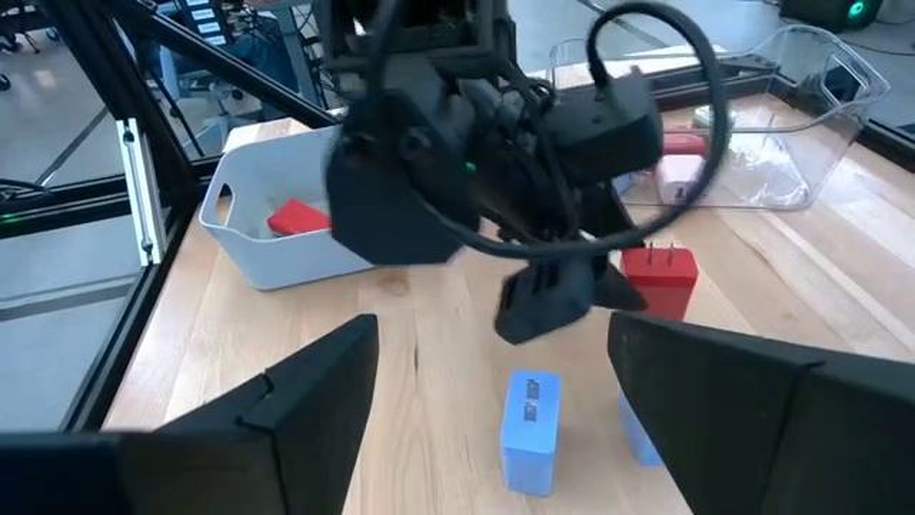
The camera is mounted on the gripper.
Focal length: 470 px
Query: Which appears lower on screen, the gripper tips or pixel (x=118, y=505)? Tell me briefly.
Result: Pixel (x=118, y=505) is lower in the camera image.
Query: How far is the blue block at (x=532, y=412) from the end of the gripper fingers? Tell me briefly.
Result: Approximately 15.0 centimeters.
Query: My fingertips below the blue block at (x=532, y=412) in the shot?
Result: No.
